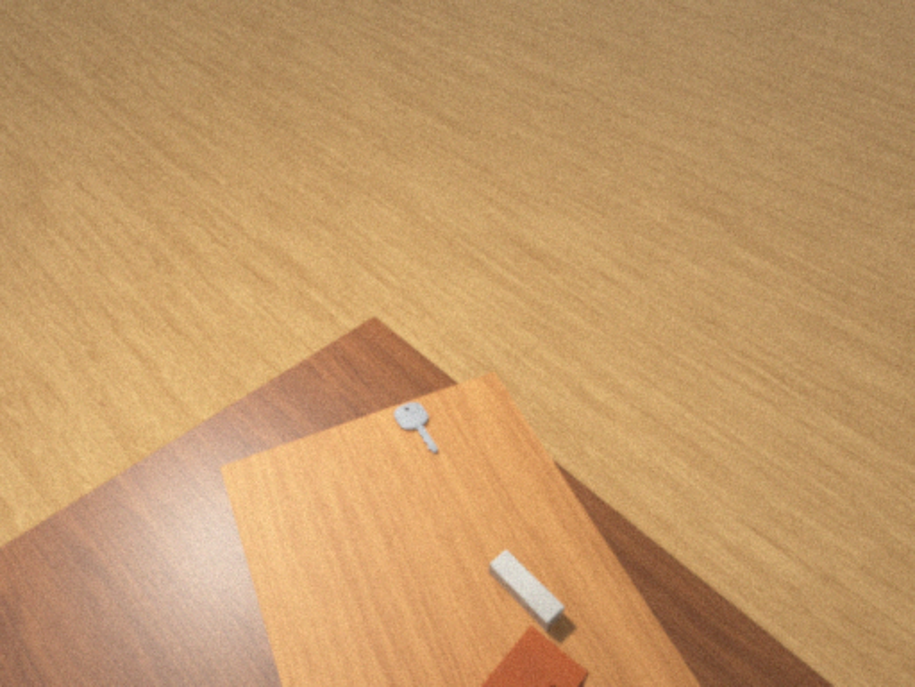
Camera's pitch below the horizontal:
47 degrees
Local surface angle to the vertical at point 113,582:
90 degrees
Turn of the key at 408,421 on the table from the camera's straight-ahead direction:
30 degrees
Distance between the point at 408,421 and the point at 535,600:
20 cm
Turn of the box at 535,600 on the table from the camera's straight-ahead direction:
42 degrees
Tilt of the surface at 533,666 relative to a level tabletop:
0 degrees
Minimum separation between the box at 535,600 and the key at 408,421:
11 cm
